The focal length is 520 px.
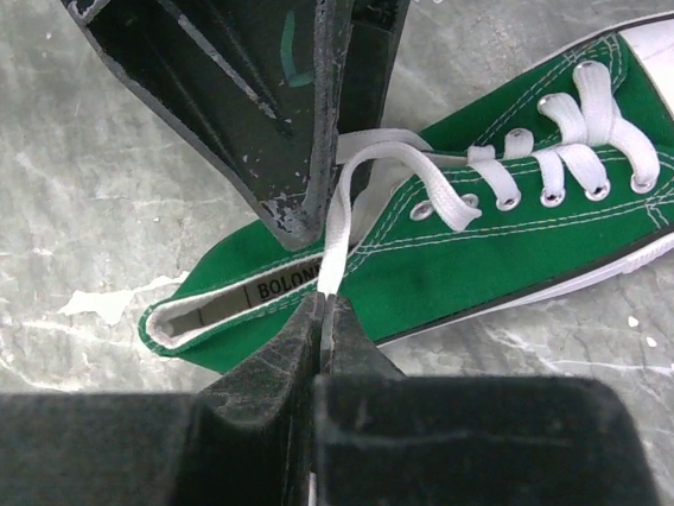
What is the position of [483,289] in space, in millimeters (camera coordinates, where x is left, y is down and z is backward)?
(-56, 14, -197)

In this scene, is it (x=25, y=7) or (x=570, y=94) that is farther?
(x=25, y=7)

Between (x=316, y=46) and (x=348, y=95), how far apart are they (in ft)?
0.173

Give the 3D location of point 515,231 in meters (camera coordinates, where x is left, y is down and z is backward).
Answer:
(-0.067, -0.008, -0.191)

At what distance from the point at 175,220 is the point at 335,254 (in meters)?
0.128

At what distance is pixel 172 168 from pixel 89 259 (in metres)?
0.062

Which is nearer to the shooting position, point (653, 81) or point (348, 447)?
point (348, 447)

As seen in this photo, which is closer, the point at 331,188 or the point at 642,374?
the point at 331,188

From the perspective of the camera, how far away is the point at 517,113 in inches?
7.62

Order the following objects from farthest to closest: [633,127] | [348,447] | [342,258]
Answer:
[633,127]
[342,258]
[348,447]

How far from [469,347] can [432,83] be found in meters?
0.124

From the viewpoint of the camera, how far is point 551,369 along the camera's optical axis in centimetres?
21.8

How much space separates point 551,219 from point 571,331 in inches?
2.30

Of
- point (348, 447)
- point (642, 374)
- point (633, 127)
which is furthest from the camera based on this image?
point (642, 374)

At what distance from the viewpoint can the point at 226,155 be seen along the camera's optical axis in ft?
0.467

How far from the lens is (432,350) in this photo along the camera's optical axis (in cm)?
22.7

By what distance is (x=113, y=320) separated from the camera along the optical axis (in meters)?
0.254

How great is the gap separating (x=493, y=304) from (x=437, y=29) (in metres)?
0.137

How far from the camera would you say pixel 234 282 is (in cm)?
18.3

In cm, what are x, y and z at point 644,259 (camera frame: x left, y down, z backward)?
(-12.2, 0.3, -20.0)

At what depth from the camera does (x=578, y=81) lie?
18.3 cm

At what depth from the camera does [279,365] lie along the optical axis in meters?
0.093

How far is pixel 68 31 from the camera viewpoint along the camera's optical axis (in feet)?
0.917
